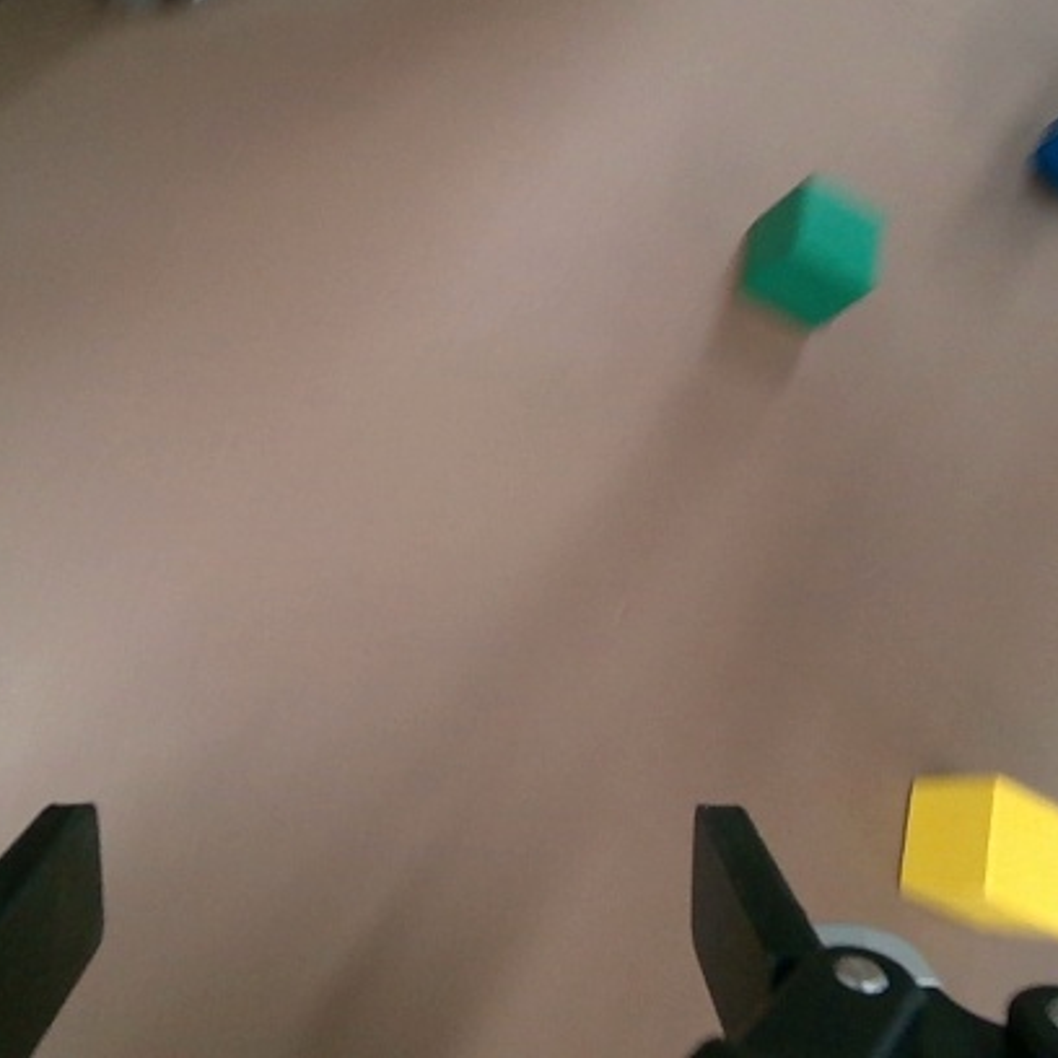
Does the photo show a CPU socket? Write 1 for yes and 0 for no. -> 0
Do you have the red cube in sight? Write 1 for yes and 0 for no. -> 0
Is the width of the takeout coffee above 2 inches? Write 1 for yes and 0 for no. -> I can't answer that: there isn't a takeout coffee in the photo.
the green cube, width
(Unit: inches) Answer in a sentence. -> The span of the green cube from edge to edge is 2.8 inches.
